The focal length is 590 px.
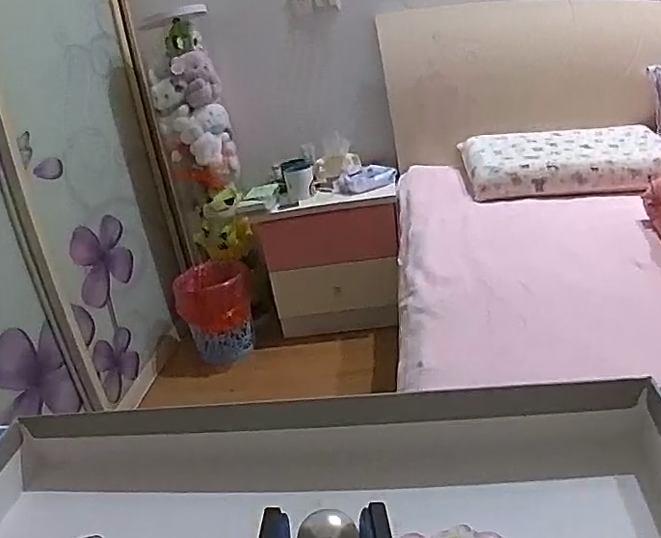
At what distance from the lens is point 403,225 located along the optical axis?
5.432ft

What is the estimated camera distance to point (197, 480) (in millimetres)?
266

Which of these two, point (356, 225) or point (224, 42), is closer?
point (356, 225)

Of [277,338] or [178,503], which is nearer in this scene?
[178,503]

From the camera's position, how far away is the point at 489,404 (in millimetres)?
248

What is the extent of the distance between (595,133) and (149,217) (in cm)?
156.0

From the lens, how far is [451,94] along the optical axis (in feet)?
6.381

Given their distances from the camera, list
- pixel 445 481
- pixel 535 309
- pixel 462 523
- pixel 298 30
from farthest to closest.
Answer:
pixel 298 30
pixel 535 309
pixel 445 481
pixel 462 523

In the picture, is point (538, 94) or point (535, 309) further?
point (538, 94)

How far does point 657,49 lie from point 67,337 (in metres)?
2.096

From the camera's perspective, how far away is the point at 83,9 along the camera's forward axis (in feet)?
5.805

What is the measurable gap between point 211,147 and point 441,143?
2.543ft

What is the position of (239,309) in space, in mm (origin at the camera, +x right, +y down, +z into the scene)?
(-296, 127, 1923)

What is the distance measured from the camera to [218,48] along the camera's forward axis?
2.051m

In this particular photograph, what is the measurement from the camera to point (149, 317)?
2.008 meters

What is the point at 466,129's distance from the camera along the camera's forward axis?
196.8cm

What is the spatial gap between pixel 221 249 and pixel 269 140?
43.9 centimetres

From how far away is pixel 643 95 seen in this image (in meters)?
1.812

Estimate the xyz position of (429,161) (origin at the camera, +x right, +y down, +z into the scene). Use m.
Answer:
(0.337, -0.377, 2.020)

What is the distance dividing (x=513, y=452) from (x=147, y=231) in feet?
6.547

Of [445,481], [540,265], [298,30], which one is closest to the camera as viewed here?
[445,481]

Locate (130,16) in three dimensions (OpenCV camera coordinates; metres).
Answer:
(-0.736, -0.979, 2.025)

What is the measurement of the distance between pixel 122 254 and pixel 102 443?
1.702 meters
